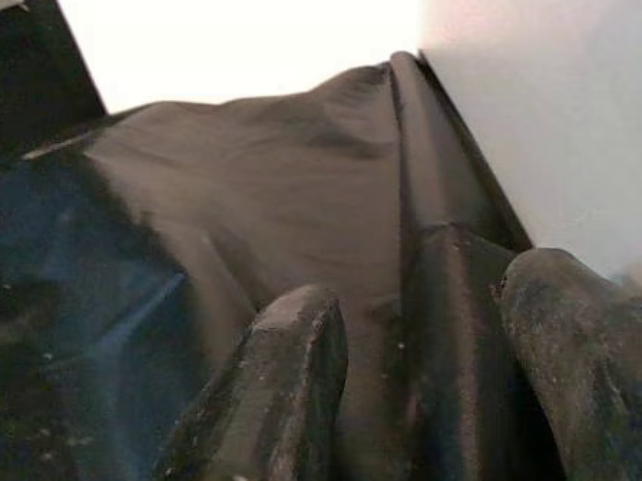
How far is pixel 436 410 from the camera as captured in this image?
0.343 feet

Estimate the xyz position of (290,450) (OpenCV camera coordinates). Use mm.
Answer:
(-3, 23, 65)

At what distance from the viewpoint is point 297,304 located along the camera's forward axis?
0.285 feet

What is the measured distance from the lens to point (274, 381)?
0.07 m

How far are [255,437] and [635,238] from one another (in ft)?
0.26

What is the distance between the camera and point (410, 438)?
108 millimetres

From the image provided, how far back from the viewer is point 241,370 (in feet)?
0.24

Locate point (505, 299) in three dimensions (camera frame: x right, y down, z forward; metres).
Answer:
(0.031, 0.010, 0.097)

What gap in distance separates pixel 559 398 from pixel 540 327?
1.1 centimetres

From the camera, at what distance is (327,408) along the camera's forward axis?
84mm

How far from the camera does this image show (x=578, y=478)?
0.07 m

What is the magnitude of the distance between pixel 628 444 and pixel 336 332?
46 millimetres

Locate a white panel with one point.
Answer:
(626, 102)

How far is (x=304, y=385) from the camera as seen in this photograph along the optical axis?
72 millimetres
